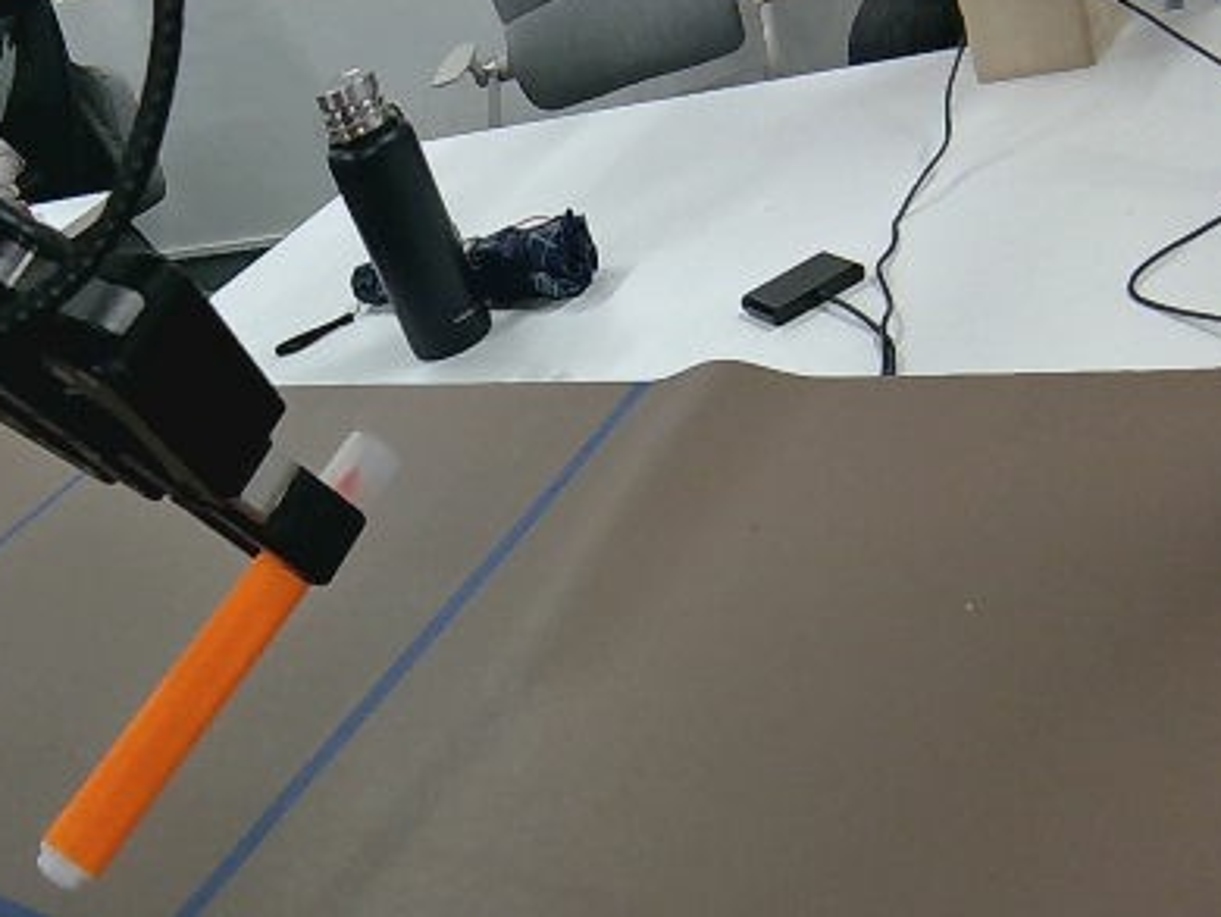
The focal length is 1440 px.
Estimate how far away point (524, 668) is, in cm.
60.7
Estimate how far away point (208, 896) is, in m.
0.567
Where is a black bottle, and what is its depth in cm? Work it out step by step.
Pixel: (383, 173)
Opposite edges: (341, 82), (463, 350)
Size in the image = sqrt((463 - 341)^2 + (350 - 82)^2) = 294 px
Physical size: about 22.7 cm
Depth = focal length * physical size / size in the image = 1440 * 22.7 / 294 = 111.2 cm
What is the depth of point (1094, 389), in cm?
60.2
